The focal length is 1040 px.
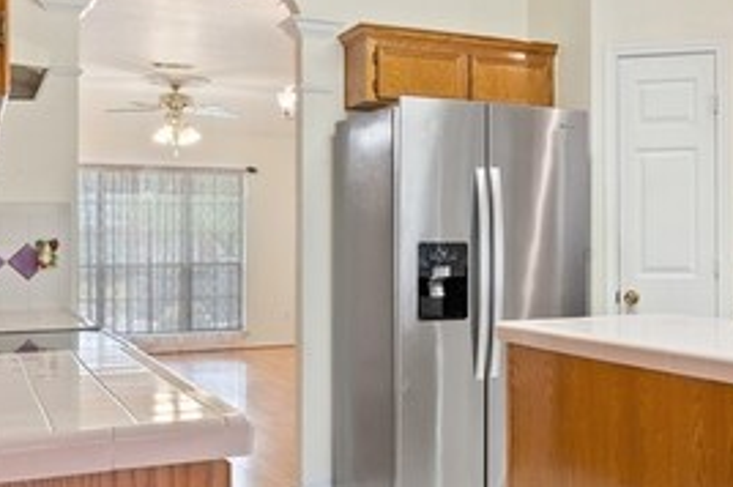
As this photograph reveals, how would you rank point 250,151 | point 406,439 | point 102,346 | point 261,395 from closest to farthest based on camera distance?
point 102,346, point 406,439, point 261,395, point 250,151

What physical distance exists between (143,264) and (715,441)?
10122 millimetres

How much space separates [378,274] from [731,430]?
95.8 inches

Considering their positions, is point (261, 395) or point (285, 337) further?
point (285, 337)

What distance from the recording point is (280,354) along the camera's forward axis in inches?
453

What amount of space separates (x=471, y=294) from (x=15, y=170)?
2.00m

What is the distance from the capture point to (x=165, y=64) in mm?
8478

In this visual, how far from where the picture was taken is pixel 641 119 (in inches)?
183

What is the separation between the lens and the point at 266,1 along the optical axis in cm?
630

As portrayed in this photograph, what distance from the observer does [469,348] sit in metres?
4.45

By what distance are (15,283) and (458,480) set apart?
6.71ft

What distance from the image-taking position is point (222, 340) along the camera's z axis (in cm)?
1211

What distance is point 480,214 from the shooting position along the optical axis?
4468mm

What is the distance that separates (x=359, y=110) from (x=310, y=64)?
340 millimetres

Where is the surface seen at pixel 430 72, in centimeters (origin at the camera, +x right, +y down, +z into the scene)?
(30, -78, 480)

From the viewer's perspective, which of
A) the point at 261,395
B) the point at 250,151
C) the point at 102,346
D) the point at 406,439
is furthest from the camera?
the point at 250,151

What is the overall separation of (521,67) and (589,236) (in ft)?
2.97

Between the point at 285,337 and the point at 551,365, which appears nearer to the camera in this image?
the point at 551,365

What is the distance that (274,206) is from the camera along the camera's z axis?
1219cm

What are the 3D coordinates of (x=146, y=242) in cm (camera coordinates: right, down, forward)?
(-232, -1, 1189)

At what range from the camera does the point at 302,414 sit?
195 inches

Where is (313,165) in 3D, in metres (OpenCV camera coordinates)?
(-0.23, -0.36, 4.99)

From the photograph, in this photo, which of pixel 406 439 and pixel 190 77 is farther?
pixel 190 77
